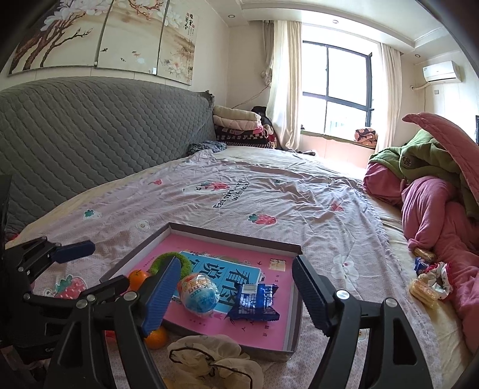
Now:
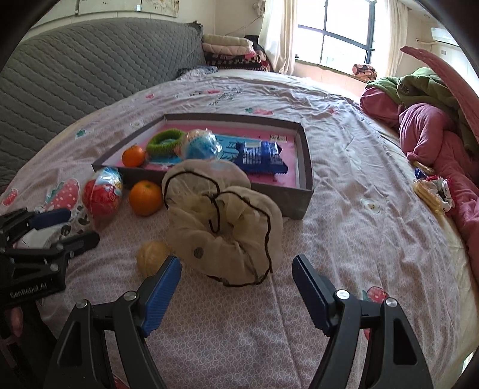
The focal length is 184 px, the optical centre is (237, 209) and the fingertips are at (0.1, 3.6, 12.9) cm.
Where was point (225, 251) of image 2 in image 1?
out of view
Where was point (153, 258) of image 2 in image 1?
out of view
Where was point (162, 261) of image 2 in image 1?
out of view
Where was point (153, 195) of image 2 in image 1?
[158, 338]
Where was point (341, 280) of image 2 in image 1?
out of view
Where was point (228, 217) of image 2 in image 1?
[221, 374]
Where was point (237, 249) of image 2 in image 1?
out of view
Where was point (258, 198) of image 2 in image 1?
[245, 365]
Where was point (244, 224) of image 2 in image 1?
[233, 378]
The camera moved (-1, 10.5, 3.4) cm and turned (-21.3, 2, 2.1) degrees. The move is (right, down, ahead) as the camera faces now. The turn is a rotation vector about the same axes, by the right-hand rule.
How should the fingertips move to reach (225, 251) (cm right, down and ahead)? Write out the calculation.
Same point in image 1: out of view, so can't triangulate
Depth by eye ≈ 12.7 cm
Right of the camera = (x - centre x) · depth / focal length = (225 - 237) · 12.7 / 184 = -0.8 cm
Down from the camera = (y - centre y) · depth / focal length = (251 - 209) · 12.7 / 184 = 2.9 cm
From the fingertips = (right, down, depth) - fingertips = (-0.8, 2.9, 12.7) - (0.1, 3.6, 12.9) = (-0.9, -0.7, -0.2) cm
Between the fingers? yes
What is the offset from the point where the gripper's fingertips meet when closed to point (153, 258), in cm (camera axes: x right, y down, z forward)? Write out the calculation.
Same point in image 1: out of view, so can't triangulate
Depth by eye ≈ 13.4 cm
Right of the camera ≈ -6.8 cm
Down from the camera ≈ 4.0 cm
From the fingertips = (right, down, depth) - fingertips = (-6.8, 4.0, 13.4) - (0.1, 3.6, 12.9) = (-6.9, 0.4, 0.5) cm
Between the fingers? no
